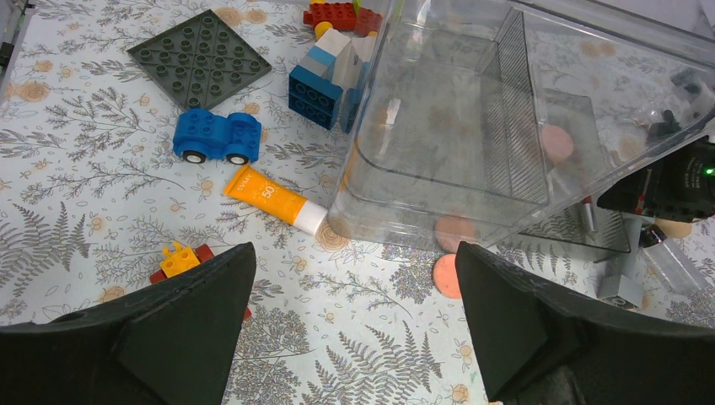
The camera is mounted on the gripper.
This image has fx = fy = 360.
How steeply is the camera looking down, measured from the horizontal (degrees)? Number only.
65
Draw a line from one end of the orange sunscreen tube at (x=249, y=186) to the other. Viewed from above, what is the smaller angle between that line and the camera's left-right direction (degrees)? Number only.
27
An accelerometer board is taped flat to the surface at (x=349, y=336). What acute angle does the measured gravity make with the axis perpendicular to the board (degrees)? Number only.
0
